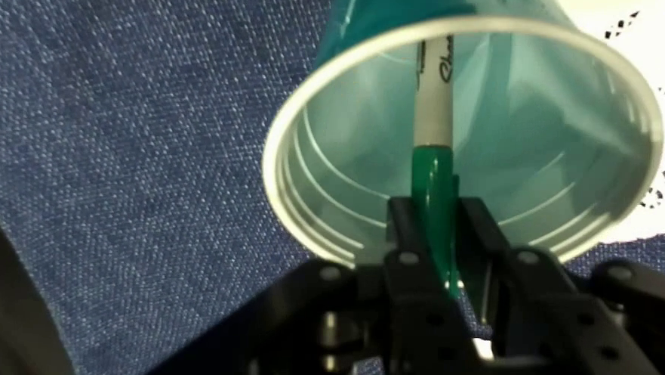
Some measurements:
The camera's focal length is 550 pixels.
Operator: The green marker @ x=432, y=172 is it farther from camera than the spot at x=367, y=162? True or false?
Robot: false
Operator: If I'm looking through this camera, how far away is the spot at x=334, y=344 in inches? Round it. Answer in a sentence.
Robot: From where the picture was taken, the spot at x=334, y=344 is about 5 inches away.
Operator: When you look at this photo, can you tell me which of the two, the spot at x=256, y=94 or the spot at x=535, y=357, is positioned farther away from the camera that took it? Answer in a sentence.
Robot: Of the two, the spot at x=256, y=94 and the spot at x=535, y=357, the farther is the spot at x=256, y=94.
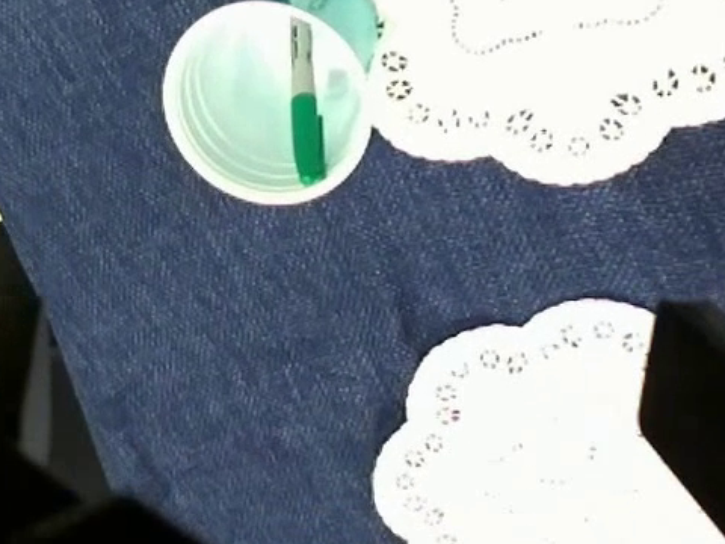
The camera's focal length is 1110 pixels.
Operator: The spot at x=12, y=106 is it farther from camera than the marker @ x=304, y=98? True or false?
Robot: true
Operator: If I'm looking through this camera, how far away is the spot at x=216, y=136 in inches? Round it. Answer in a sentence.
Robot: From where the picture was taken, the spot at x=216, y=136 is about 21 inches away.
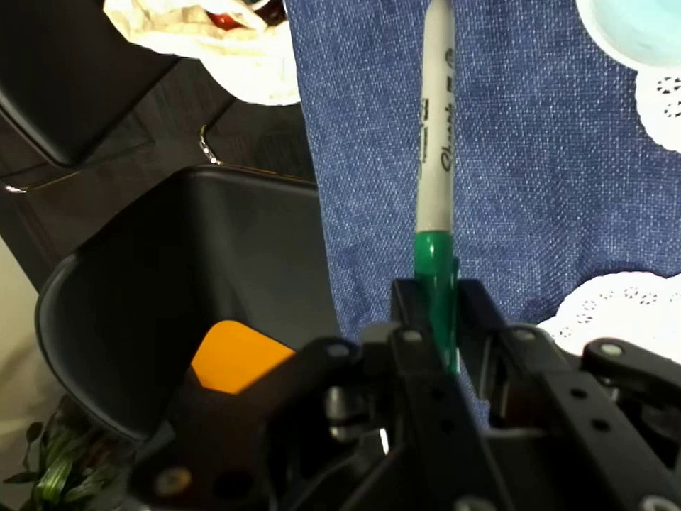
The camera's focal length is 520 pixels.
Operator: The spot at x=656, y=228 is it farther from camera than the green marker @ x=435, y=171? True or false?
Robot: true
Operator: If I'm looking through this camera, how far away is the spot at x=305, y=170 in inches? Round it. Answer in a sentence.
Robot: From where the picture was taken, the spot at x=305, y=170 is about 55 inches away.
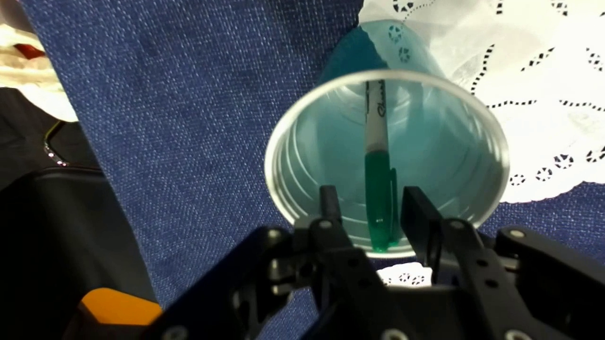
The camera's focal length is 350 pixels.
Operator: The black chair @ x=57, y=226 is it farther from camera than the spot at x=486, y=95? True or false?
Robot: true
Operator: If I'm looking through this camera, how far away is the white doily @ x=543, y=136 in inches? Round it. Answer in a sentence.
Robot: From where the picture was taken, the white doily @ x=543, y=136 is about 10 inches away.
